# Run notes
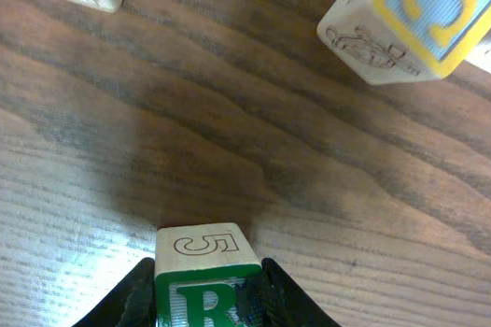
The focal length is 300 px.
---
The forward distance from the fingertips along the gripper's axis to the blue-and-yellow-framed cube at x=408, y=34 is 0.4 inches.
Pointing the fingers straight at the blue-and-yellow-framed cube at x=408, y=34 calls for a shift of 2.0 inches right and 2.7 inches up.
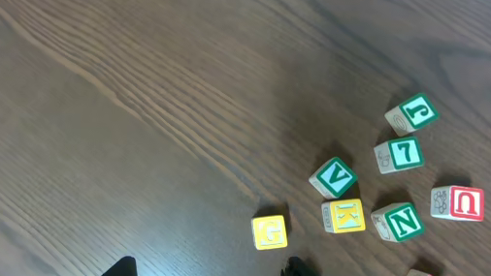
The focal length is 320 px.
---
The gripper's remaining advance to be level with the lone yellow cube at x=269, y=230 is 6.8 inches.
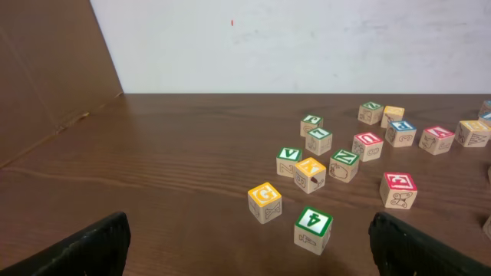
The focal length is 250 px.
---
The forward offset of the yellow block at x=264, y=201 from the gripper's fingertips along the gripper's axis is 5.9 inches.
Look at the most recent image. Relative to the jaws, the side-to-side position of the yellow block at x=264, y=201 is 0.8 inches right.
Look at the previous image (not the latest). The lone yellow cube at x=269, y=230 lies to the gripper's right.
